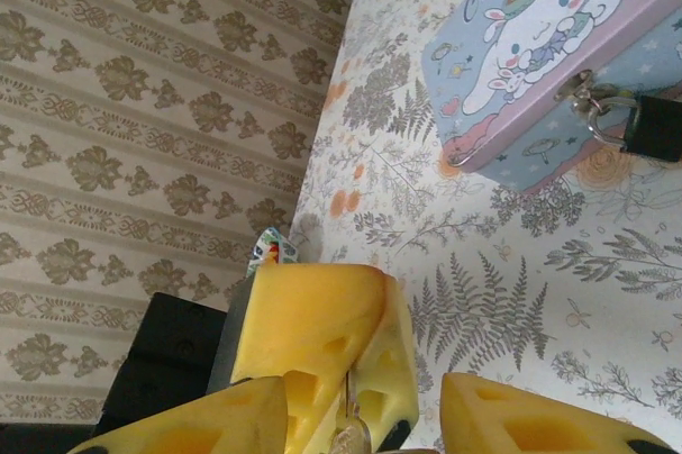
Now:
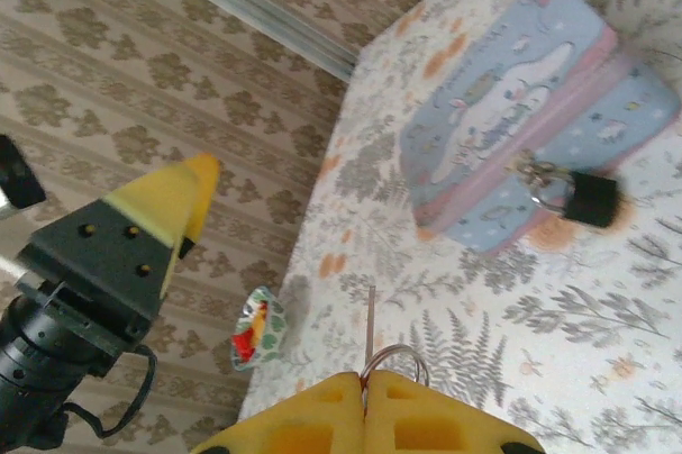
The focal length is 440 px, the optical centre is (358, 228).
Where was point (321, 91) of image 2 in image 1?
[322, 8]
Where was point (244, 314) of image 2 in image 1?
[254, 255]
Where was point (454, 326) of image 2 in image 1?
[487, 271]
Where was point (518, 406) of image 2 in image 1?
[563, 359]
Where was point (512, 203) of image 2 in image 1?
[561, 135]
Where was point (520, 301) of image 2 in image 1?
[566, 246]
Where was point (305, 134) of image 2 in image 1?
[306, 59]
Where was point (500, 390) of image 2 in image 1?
[542, 342]
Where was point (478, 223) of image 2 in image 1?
[518, 158]
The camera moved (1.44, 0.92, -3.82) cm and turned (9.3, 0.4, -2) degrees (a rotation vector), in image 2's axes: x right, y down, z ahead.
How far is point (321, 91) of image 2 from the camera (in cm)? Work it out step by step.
In image 1: (322, 8)
Lens distortion: small
Without the rotation = (322, 8) rotated by (-9.3, -0.4, 2) degrees = (327, 90)
Disparity in x = 327 - 321 = 6 px, too small to triangulate
Estimated depth ≈ 89.0 cm
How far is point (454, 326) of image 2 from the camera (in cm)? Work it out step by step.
In image 1: (487, 271)
Lens distortion: small
Without the rotation = (487, 271) rotated by (-9.3, -0.4, 2) degrees = (485, 349)
Disparity in x = 485 - 454 = 31 px
Pixels from centre = 485 - 358 = 127 px
Depth = (focal length · move right - pixels from centre · move ahead) / disparity = (440 · 1.44 - 127 · (-3.82)) / 31 = (633.6 - (-485.14)) / 31 = 1118.74 / 31 = 36.1 cm
